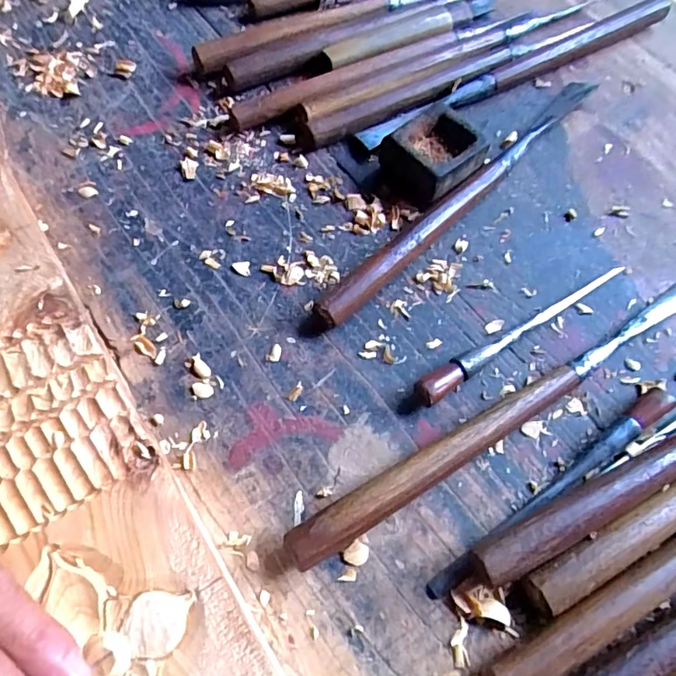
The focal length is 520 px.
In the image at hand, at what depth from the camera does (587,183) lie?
332mm

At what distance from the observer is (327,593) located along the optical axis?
0.742 feet

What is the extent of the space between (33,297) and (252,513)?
0.479 ft

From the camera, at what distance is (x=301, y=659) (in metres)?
0.215

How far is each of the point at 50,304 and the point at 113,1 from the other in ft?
0.935

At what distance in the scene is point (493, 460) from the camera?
0.255 metres

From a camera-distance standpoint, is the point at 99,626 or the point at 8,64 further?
the point at 8,64

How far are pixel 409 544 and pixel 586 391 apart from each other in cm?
12.2

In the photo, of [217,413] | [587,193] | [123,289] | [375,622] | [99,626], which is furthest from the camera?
[587,193]

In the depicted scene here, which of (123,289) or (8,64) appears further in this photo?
(8,64)

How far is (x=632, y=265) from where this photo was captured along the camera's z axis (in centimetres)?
30.9

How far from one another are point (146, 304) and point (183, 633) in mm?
162

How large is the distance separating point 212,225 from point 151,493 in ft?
0.526

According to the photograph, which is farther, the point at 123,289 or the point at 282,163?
the point at 282,163

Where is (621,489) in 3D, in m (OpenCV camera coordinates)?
(0.127, 0.068, 0.234)

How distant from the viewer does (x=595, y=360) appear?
272 mm

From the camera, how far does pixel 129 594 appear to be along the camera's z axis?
199 mm

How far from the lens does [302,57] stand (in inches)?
14.20

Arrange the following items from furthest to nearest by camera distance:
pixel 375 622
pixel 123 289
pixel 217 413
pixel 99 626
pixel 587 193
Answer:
pixel 587 193 > pixel 123 289 > pixel 217 413 > pixel 375 622 > pixel 99 626

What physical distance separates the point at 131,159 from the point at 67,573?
24.1 centimetres

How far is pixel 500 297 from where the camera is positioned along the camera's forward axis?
0.295 metres

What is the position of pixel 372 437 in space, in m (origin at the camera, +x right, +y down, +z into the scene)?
(0.017, 0.049, 0.257)

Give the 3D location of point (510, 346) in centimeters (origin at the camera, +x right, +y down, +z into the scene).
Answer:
(9.3, 0.5, 27.9)
